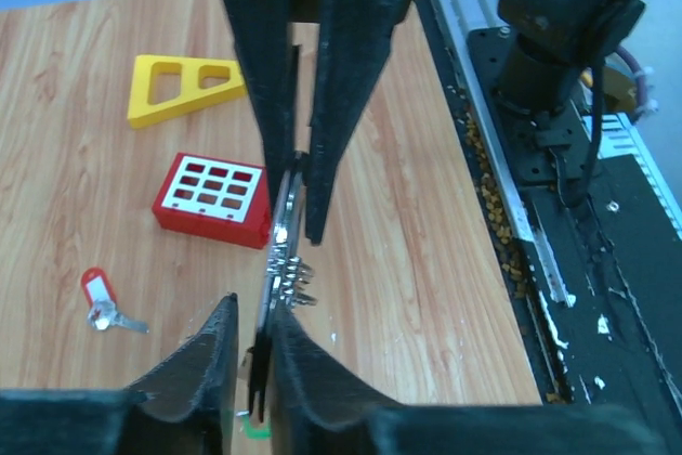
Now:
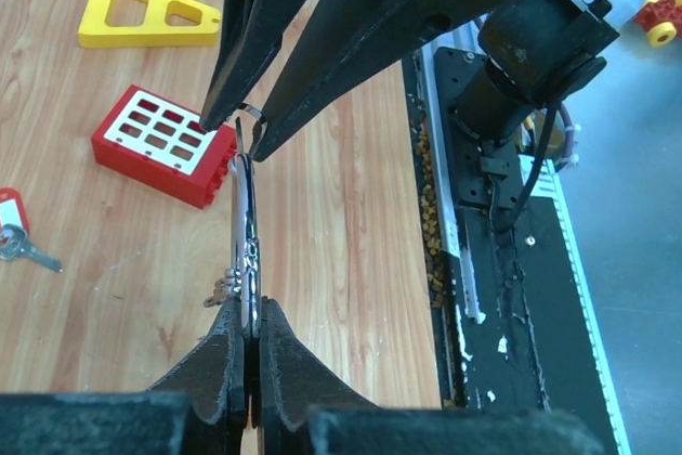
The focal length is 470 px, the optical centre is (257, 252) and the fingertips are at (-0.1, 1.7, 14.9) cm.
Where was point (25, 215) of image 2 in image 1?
[111, 288]
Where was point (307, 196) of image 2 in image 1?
[360, 215]
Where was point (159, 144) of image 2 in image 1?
[210, 200]
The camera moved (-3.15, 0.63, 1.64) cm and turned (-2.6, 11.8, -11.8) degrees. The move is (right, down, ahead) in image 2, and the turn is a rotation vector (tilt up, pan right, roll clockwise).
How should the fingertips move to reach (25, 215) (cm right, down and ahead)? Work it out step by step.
Match in image 1: (111, 288)
Lens distortion: small
With the camera's turn undone = (111, 288) rotated by (2.6, -11.8, 11.8) degrees = (-6, 225)
Shift in x = -6 − 25 = -31 px
Pixels from centre = -6 − 257 = -263 px
Depth = (focal length × move right − pixels from centre × move ahead) ÷ shift = (470 × (-3.15) − (-263) × 1.64) ÷ (-31) = (-1480.5 − (-431.32)) ÷ (-31) = -1049.18 ÷ (-31) = 33.8 cm
Right of the camera ≈ -16.9 cm
Down from the camera ≈ -2.7 cm
From the fingertips = (right, down, depth) − fingertips = (-16.9, -2.7, 33.8) − (-0.1, 1.7, 14.9) = (-16.8, -4.4, 18.9) cm
Between the fingers? no
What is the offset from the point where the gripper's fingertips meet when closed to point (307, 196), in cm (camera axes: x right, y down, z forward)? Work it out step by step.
Match in image 1: (360, 215)
Lens distortion: small
With the camera's turn undone = (360, 215) rotated by (2.6, -11.8, 11.8) degrees = (270, 206)
Shift in x = 270 − 307 = -37 px
Pixels from centre = 270 − 257 = 13 px
Depth = (focal length × move right − pixels from centre × move ahead) ÷ shift = (470 × (-3.15) − 13 × 1.64) ÷ (-37) = (-1480.5 − 21.32) ÷ (-37) = -1501.82 ÷ (-37) = 40.6 cm
Right of the camera = (x − centre x) × depth ÷ focal length = (307 − 257) × 40.6 ÷ 470 = 4.3 cm
Down from the camera = (y − centre y) × depth ÷ focal length = (196 − 252) × 40.6 ÷ 470 = -4.8 cm
From the fingertips = (right, down, depth) − fingertips = (4.3, -4.8, 40.6) − (-0.1, 1.7, 14.9) = (4.4, -6.5, 25.7) cm
Between the fingers? no
